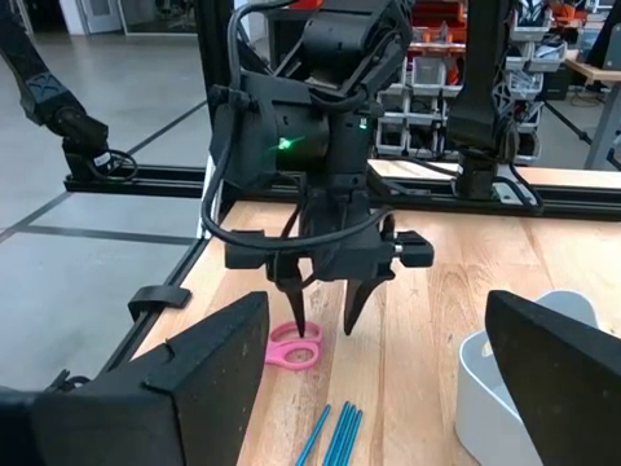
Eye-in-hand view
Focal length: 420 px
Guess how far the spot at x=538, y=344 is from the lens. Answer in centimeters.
8.0 cm
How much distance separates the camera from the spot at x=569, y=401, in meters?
0.071 m
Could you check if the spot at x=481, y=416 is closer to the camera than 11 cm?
No
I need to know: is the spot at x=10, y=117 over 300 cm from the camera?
Yes
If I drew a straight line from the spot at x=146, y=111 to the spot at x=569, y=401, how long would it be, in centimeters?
417.8 cm
